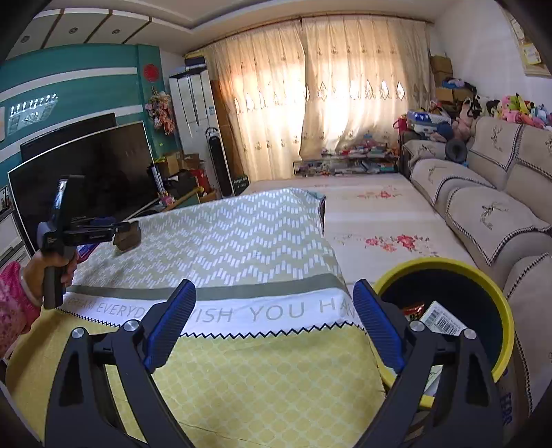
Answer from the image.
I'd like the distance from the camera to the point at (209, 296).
237 millimeters
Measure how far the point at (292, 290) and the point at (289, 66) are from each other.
2800 millimeters
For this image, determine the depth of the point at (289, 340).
171 millimeters
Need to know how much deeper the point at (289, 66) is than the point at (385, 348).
2043 millimeters
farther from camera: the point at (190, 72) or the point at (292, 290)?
The point at (190, 72)
